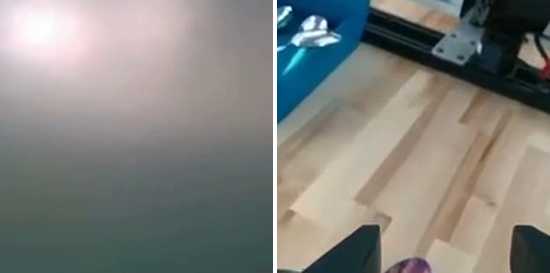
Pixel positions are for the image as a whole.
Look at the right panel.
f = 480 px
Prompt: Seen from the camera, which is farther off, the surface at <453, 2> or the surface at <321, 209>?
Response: surface at <453, 2>

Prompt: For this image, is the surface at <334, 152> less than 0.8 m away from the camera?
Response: yes

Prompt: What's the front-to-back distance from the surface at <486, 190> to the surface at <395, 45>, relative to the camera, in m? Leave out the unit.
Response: 0.18

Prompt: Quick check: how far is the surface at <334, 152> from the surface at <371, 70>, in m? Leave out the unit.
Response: 0.18

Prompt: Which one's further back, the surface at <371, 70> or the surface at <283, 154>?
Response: surface at <371, 70>

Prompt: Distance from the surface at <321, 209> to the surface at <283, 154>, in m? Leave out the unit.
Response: 0.08

